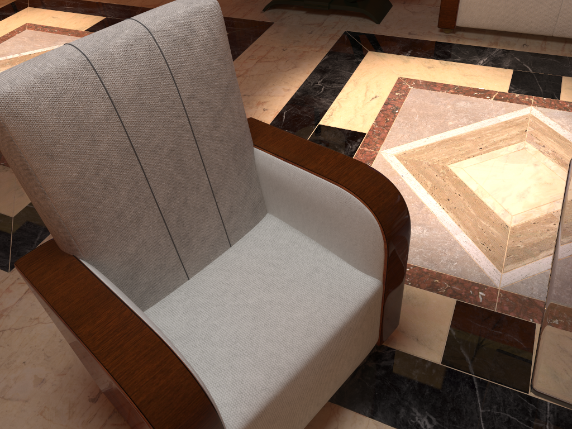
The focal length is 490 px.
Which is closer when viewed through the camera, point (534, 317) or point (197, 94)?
point (197, 94)

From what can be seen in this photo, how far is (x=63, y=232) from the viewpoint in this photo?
3.43 ft

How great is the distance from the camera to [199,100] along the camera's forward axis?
3.70ft

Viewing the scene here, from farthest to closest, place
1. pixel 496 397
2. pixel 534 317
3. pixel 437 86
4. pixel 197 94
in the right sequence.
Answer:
pixel 437 86
pixel 534 317
pixel 496 397
pixel 197 94

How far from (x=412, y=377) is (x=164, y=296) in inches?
29.3

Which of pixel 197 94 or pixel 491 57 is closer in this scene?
pixel 197 94

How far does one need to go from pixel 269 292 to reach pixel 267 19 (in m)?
2.62

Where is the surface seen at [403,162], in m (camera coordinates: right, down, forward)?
(0.51, -0.14, 2.14)

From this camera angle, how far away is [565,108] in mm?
2350

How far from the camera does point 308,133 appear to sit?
2358 millimetres

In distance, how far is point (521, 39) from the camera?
2.89 metres

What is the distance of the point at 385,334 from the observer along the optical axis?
1.44 m

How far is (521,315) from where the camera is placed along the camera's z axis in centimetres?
154

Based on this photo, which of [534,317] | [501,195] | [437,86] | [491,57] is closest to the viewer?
[534,317]

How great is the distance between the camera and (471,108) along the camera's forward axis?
94.7 inches

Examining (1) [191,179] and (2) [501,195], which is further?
(2) [501,195]

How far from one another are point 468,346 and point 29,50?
10.6 feet

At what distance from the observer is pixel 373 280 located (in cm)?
125

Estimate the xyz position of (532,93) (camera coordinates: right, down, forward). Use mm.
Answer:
(1227, -503, 2463)

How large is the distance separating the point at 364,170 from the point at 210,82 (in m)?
0.42

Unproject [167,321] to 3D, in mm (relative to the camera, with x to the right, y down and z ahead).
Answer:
(-283, 303, 1185)

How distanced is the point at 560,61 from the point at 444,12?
0.70 meters

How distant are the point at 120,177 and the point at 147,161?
7 centimetres
